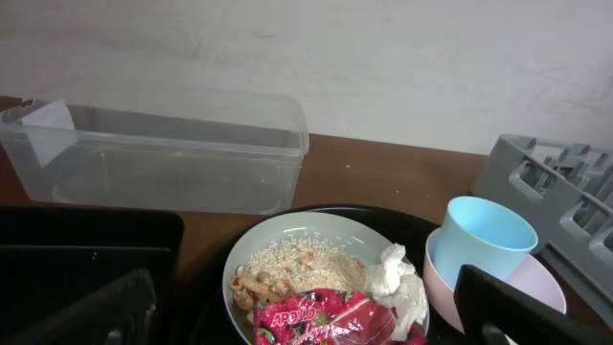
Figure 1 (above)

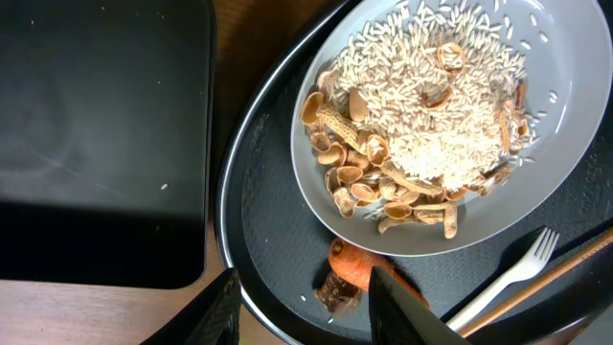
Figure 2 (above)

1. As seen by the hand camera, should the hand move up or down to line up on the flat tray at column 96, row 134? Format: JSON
{"estimate": "up"}
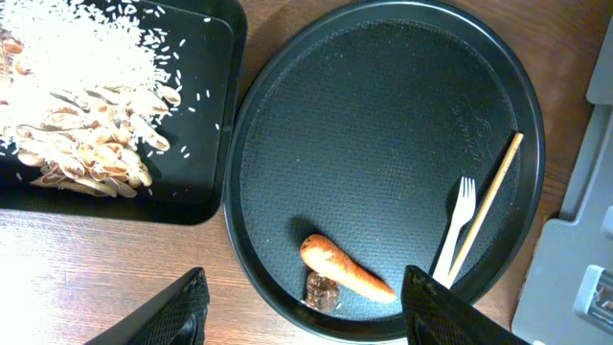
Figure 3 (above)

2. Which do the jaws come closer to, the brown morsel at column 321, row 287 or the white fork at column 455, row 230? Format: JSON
{"estimate": "brown morsel"}
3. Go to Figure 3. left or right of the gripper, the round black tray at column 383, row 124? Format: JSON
{"estimate": "right"}
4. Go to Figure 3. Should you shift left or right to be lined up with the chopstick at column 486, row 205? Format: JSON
{"estimate": "right"}
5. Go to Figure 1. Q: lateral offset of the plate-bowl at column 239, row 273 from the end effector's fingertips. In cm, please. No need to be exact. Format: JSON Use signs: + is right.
{"right_cm": -6}
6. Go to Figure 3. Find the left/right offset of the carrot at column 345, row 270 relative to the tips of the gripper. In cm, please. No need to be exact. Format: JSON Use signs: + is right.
{"right_cm": 4}
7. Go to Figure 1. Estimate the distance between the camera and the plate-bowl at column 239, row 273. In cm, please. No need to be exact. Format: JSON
{"estimate_cm": 29}
